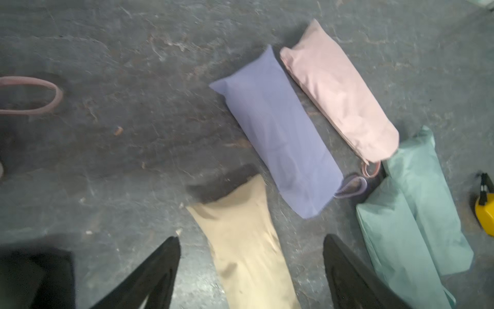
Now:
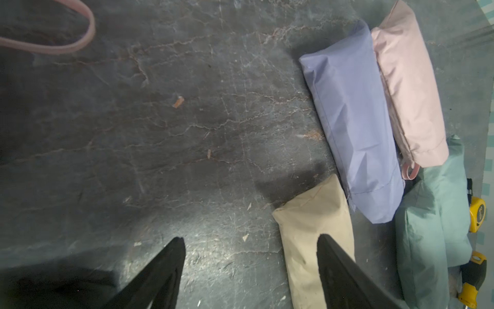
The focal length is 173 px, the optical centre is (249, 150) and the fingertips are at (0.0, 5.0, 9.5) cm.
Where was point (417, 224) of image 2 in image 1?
[372, 221]
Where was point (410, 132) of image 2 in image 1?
[345, 129]
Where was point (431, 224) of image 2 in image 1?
[390, 221]
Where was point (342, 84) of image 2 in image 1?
[243, 99]
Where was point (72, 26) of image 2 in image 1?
[50, 95]
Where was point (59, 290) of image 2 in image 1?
[34, 259]
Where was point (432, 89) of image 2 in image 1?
[357, 87]
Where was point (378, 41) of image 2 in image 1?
[287, 57]
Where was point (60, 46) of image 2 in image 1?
[40, 108]
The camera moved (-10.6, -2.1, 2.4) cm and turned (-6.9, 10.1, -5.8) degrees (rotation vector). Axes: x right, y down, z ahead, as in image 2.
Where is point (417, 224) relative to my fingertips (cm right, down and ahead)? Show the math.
In image 1: (372, 221)
Lens distortion: small
Without the rotation = (372, 221) rotated by (6.9, -10.1, 5.8) degrees = (321, 201)
Shift in x = 321 − 417 = -96 px
Pixels from centre = 321 − 249 = 72 px
Depth = (focal length × move right − pixels from centre × move ahead) / shift = (173 × (-10.6) − 72 × 2.4) / (-96) = (-1833.8 − 172.8) / (-96) = -2006.6 / (-96) = 20.9 cm
Right of the camera ≈ 20.4 cm
Down from the camera ≈ 8.5 cm
From the fingertips = (right, down, depth) − fingertips = (20.4, 8.5, 20.9) − (0.0, 5.0, 9.5) = (20.4, 3.5, 11.4) cm
Between the fingers? no
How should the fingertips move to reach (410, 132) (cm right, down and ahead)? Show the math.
In image 1: (345, 129)
Lens distortion: small
Without the rotation = (345, 129) rotated by (6.9, -10.1, 5.8) degrees = (312, 118)
Shift in x = 312 − 410 = -98 px
Pixels from centre = 312 − 249 = 63 px
Depth = (focal length × move right − pixels from centre × move ahead) / shift = (173 × (-10.6) − 63 × 2.4) / (-98) = (-1833.8 − 151.2) / (-98) = -1985 / (-98) = 20.3 cm
Right of the camera ≈ 19.0 cm
Down from the camera ≈ -1.9 cm
From the fingertips = (right, down, depth) − fingertips = (19.0, -1.9, 20.3) − (0.0, 5.0, 9.5) = (19.0, -6.9, 10.8) cm
Between the fingers? no
